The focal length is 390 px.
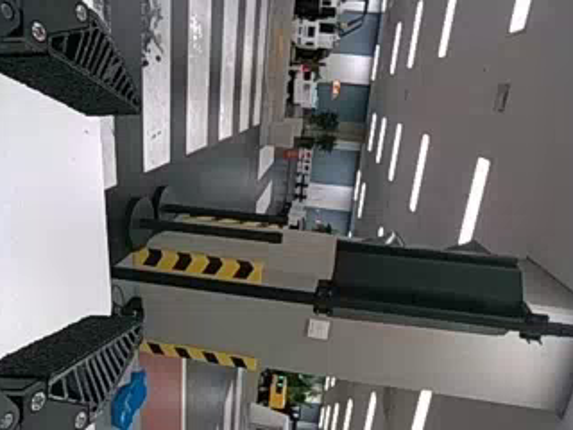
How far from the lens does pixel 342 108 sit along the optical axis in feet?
45.98

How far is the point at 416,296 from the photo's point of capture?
1.51m

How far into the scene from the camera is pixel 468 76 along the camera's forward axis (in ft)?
15.19

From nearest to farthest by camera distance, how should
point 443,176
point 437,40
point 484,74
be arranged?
point 484,74
point 443,176
point 437,40

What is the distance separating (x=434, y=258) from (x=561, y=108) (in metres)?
2.04

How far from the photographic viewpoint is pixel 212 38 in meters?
3.34

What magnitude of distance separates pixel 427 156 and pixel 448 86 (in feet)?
3.58

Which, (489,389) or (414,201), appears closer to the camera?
(489,389)

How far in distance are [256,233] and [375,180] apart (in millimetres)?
8792

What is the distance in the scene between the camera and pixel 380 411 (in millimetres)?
6642

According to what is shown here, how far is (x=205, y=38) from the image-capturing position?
3.17m

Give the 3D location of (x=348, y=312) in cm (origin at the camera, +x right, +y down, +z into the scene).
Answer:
(24.9, 39.5, 157.6)

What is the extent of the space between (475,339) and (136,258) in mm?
2085

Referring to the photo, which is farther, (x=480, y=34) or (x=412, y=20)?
(x=412, y=20)

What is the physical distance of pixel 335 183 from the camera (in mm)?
14800

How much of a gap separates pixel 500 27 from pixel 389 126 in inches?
226.29

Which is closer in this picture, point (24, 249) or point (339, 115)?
point (24, 249)

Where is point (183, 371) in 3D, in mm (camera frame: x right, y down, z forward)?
(-980, 1492, 3679)

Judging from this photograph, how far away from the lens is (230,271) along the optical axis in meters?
2.33

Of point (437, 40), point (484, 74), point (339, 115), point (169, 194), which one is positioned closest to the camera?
point (169, 194)

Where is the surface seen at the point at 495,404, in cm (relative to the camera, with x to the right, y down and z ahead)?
(167.7, 152.2, 312.9)

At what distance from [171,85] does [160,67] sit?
205mm

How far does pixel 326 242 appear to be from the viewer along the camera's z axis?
111.83 inches
